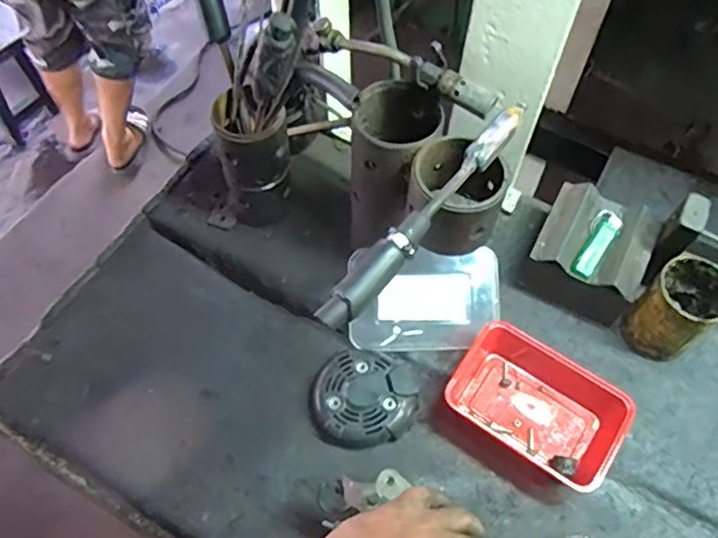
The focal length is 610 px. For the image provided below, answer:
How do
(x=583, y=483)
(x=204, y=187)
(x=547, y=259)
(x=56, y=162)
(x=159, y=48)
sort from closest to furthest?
(x=583, y=483), (x=547, y=259), (x=204, y=187), (x=56, y=162), (x=159, y=48)

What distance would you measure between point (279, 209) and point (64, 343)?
30.7cm

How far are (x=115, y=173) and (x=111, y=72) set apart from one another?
302 millimetres

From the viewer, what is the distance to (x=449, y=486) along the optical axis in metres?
0.64

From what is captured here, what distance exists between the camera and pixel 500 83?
34.03 inches

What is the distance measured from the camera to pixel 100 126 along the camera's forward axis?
193.5cm

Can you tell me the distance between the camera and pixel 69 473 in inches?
27.39

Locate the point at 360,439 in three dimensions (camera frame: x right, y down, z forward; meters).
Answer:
(0.001, 0.183, 0.661)

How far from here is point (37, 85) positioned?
7.000 feet

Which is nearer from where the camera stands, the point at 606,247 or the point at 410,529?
the point at 410,529

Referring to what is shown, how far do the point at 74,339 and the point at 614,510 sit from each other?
0.63m

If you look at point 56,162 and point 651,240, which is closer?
point 651,240

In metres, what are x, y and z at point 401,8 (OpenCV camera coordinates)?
(0.145, -0.892, 2.104)

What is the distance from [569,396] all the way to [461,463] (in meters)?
0.14

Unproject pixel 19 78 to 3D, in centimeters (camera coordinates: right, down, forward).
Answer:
(-114.2, -63.9, 206.7)

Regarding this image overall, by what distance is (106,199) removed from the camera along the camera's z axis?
187.9 cm

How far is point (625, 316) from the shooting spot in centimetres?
72.3

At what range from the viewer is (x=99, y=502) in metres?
0.67

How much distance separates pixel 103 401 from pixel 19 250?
4.192 feet

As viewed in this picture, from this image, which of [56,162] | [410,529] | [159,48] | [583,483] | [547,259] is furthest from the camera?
[159,48]

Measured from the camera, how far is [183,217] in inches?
31.54

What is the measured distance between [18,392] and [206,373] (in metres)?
0.21
